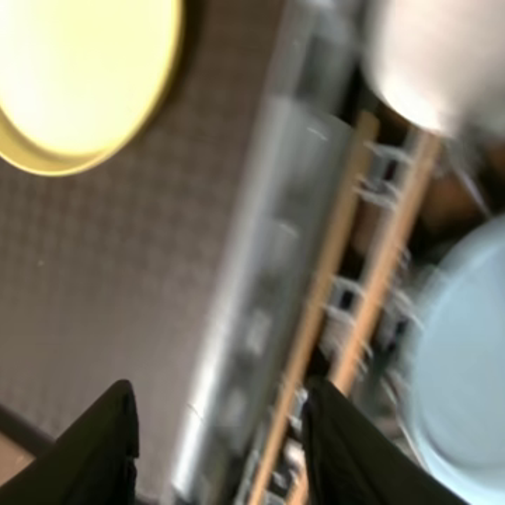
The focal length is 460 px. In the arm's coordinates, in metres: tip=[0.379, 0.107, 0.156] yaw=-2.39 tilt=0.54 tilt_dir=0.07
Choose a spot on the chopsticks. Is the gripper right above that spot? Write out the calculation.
Chopsticks: pixel (316, 303)
Spot straight below the gripper: (337, 294)
Gap right in the image ~ -0.009 m
Gap up in the image ~ -0.005 m
Image right, in the arm's axes = (cos(yaw), sin(yaw)) = (cos(-2.39), sin(-2.39)) = (-0.731, -0.683)
Image up, in the arm's axes = (-sin(yaw), cos(yaw)) = (0.683, -0.731)
Move = gap right * image right + gap up * image up = -0.009 * (-0.731, -0.683) + (-0.005) * (0.683, -0.731) = (0.003, 0.010) m
Target = tip + move = (0.379, 0.107) + (0.003, 0.010) = (0.382, 0.117) m
Length of the move = sqrt(0.003**2 + 0.010**2) = 0.010 m
Lined up (within 0.02 m)? 0.010 < 0.02, so yes
